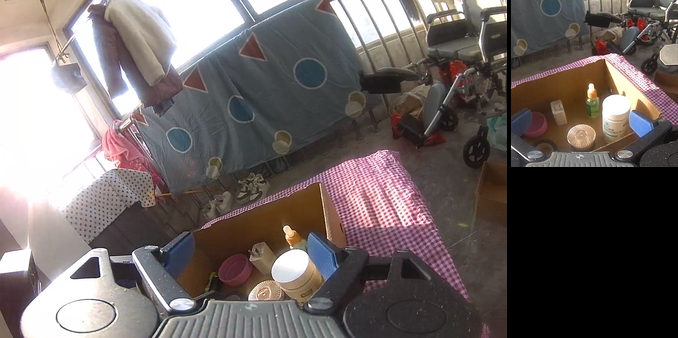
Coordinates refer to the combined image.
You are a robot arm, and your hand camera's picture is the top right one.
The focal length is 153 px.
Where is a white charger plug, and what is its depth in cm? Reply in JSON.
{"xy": [559, 112], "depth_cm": 32.0}
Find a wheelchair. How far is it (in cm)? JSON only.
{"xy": [658, 12], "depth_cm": 107.0}
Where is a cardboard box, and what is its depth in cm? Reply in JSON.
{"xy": [559, 83], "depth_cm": 36.1}
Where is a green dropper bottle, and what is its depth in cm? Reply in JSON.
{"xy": [592, 103], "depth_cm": 32.5}
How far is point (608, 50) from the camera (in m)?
0.985
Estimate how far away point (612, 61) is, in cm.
55.3
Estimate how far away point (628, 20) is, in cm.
143.6
